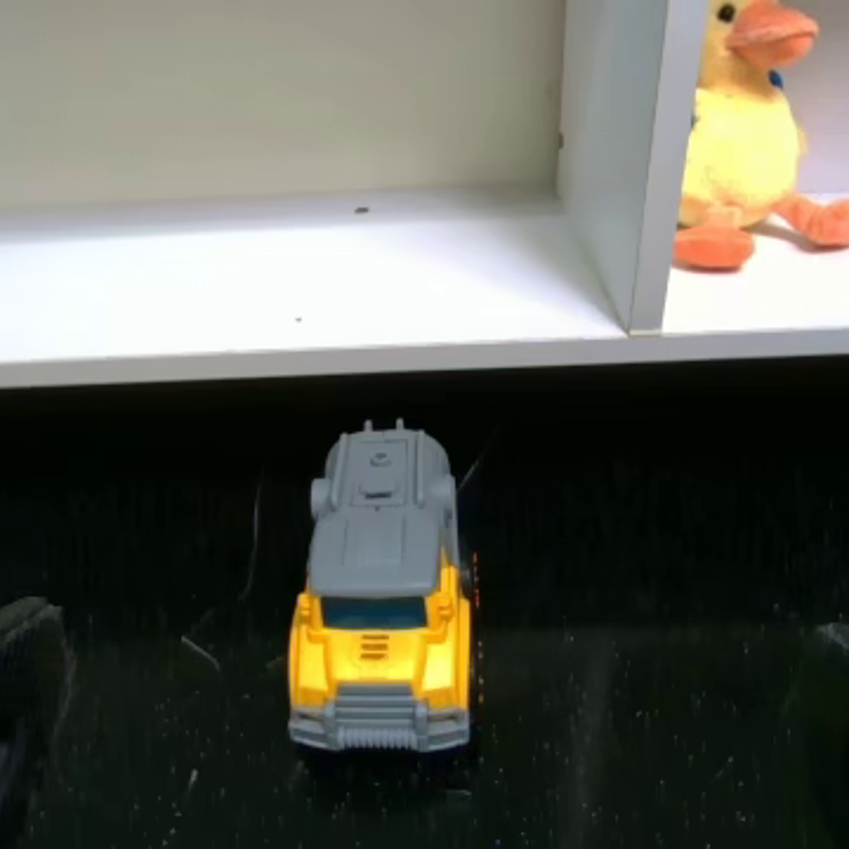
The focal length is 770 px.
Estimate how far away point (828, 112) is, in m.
0.406
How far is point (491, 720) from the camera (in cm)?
26.0
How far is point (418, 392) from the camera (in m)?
0.445
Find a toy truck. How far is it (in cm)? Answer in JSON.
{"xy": [380, 602], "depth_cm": 22.6}
